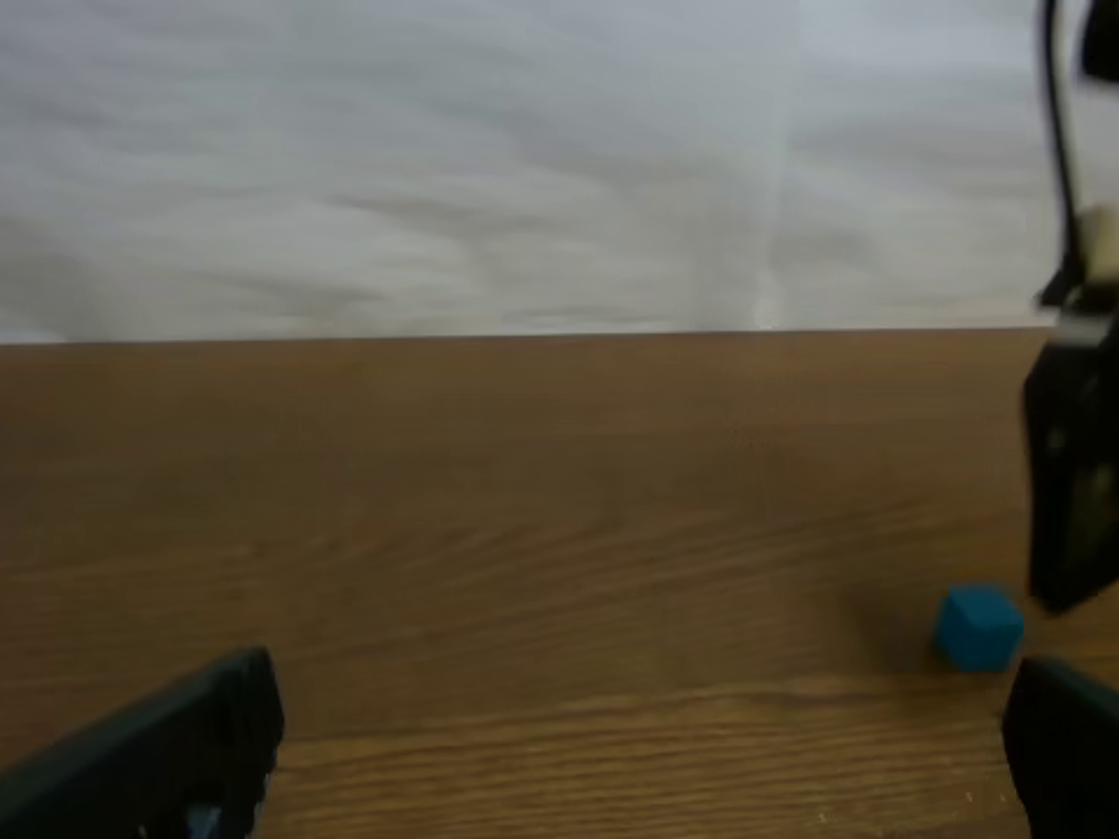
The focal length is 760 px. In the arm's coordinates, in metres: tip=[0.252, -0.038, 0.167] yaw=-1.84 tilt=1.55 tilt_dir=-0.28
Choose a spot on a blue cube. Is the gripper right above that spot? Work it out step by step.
Blue cube: pixel (980, 632)
Spot straight below the gripper: below the image
Gap right in the image ≈ 0.153 m
Gap up in the image ≈ 0.190 m
Image right, in the arm's axes = (cos(yaw), sin(yaw)) = (cos(-1.84), sin(-1.84)) = (-0.266, -0.964)
Image up, in the arm's axes = (-sin(yaw), cos(yaw)) = (0.964, -0.266)
Move = gap right · image right + gap up · image up = 0.153 · (-0.266, -0.964) + 0.190 · (0.964, -0.266) = (0.142, -0.198) m
New position = tip + move = (0.252, -0.038) + (0.142, -0.198) = (0.394, -0.236) m
Distance to move = √(0.142² + (-0.198)²) = 0.244 m
Lined up (within 0.02 m)? 0.244 ≥ 0.02, so no
